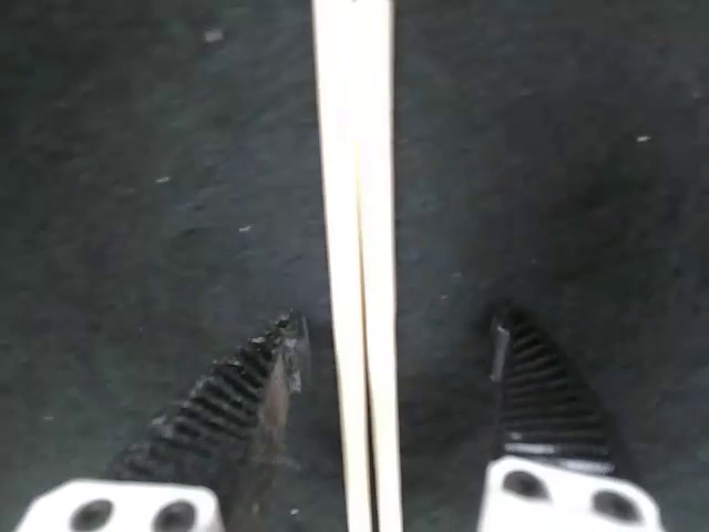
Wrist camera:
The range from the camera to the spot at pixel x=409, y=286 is 5 inches.
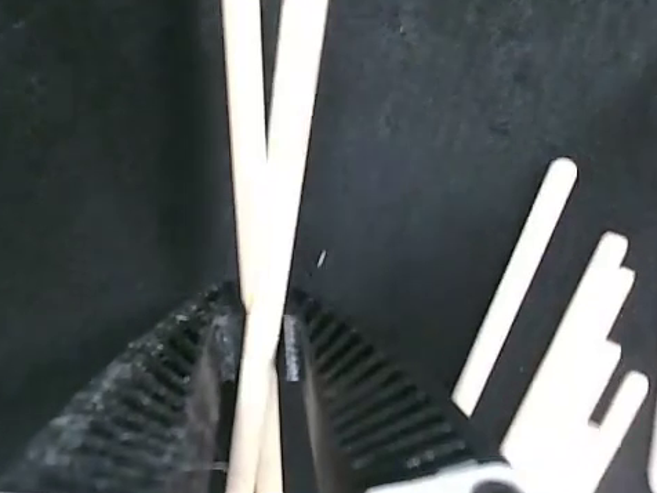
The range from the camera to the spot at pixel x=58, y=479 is 3 inches.
